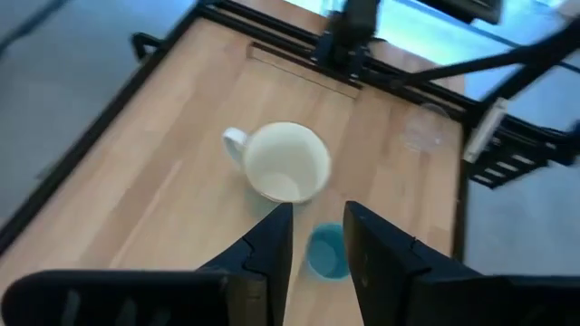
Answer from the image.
1. Along the direction of approach, how far does the blue mug at x=327, y=262 lie ahead of the tips? (in cm) Just the number.
29.2
2. The cream-white mug at x=281, y=155 — how far ahead of the fingertips along the approach axis? (in cm) Just the number.
19.6
3. To center the blue mug at x=327, y=262 on the gripper's axis, what sideways and vertical motion is required? (in cm)
4.5 right, 25.0 down
4. Straight-line distance, gripper fingertips to the handle at x=234, y=137? (in cm) Just the number.
24.7
5. Estimate how far the cream-white mug at x=281, y=155 sits to the left or right of the gripper tips. (in cm)
2.3 left
